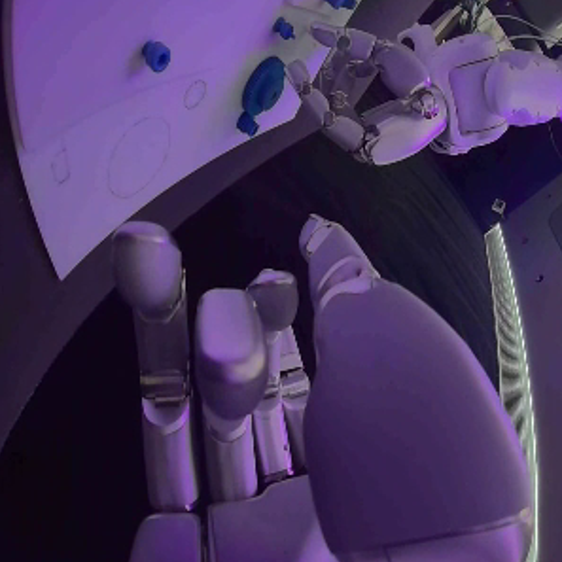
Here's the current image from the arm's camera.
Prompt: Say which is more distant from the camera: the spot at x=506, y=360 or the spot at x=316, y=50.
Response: Looking at the spot at x=506, y=360 and the spot at x=316, y=50, the one further back is the spot at x=506, y=360.

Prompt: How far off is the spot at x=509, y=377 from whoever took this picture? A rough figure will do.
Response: The spot at x=509, y=377 has a depth from the camera of 5 feet.

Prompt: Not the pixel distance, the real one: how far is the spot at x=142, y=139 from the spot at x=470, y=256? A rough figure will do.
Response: The distance from the spot at x=142, y=139 to the spot at x=470, y=256 is 9 feet.

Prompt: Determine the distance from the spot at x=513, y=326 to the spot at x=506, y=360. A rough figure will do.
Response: The distance separating the spot at x=513, y=326 and the spot at x=506, y=360 is roughly 1 foot.

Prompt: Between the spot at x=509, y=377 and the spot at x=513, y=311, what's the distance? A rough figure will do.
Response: The distance of the spot at x=509, y=377 from the spot at x=513, y=311 is about 2 feet.

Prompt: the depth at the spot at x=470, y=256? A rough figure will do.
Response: The spot at x=470, y=256 lies at roughly 7 feet from the camera.

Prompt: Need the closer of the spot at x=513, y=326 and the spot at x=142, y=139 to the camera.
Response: Of the spot at x=513, y=326 and the spot at x=142, y=139, the one in front from the camera's view is the spot at x=142, y=139.

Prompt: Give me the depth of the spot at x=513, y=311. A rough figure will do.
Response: The camera is separated from the spot at x=513, y=311 by 6 feet.

